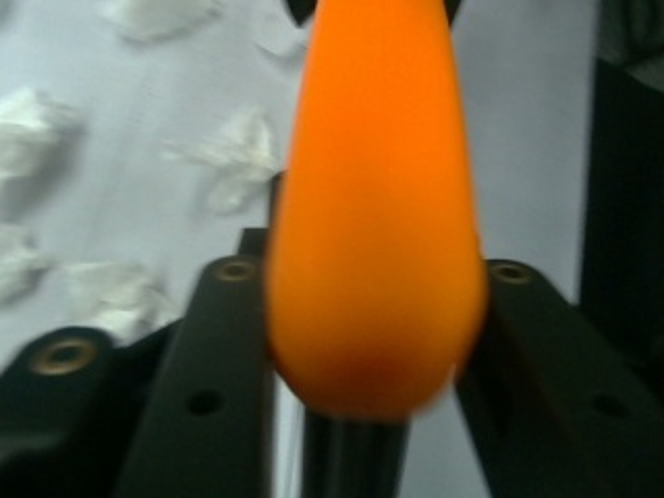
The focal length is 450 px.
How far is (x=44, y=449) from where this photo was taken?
0.159ft

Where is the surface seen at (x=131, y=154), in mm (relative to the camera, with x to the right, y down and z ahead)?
(-87, -41, 193)

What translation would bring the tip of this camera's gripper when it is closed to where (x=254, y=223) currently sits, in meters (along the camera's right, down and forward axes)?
(-0.034, -0.006, 0.082)

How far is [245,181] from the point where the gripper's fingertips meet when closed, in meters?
0.094

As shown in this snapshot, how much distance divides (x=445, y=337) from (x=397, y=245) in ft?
0.053

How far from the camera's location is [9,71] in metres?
0.199

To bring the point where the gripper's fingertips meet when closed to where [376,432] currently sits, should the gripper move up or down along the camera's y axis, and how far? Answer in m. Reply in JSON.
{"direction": "down", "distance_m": 0.037}

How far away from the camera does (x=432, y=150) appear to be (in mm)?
84

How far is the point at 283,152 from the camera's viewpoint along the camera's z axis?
19.5 cm

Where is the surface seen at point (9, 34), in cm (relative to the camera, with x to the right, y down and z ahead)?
(-15.0, -10.0, 20.3)

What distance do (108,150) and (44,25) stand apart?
7.3cm

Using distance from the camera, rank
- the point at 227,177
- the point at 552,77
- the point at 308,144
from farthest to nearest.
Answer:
the point at 552,77
the point at 227,177
the point at 308,144

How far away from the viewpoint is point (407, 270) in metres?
0.072

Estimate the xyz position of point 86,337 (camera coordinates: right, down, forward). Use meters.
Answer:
(-0.038, 0.014, 0.068)

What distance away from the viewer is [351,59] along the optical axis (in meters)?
0.094

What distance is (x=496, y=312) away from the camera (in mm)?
75

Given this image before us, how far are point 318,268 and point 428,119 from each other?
0.124 ft

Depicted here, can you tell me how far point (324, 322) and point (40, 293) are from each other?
159 mm

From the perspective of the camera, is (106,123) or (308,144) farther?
(106,123)

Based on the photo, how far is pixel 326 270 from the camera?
0.239ft

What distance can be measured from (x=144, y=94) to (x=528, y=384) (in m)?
0.198

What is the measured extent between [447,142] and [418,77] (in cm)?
1.6

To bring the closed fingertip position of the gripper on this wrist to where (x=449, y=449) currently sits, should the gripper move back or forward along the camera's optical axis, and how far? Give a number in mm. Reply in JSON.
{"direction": "forward", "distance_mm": 64}

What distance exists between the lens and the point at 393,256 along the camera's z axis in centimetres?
7.3

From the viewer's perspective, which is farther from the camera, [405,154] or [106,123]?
[106,123]

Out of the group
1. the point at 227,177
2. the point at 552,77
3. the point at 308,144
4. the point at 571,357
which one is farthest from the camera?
the point at 552,77

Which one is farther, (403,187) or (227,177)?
(227,177)
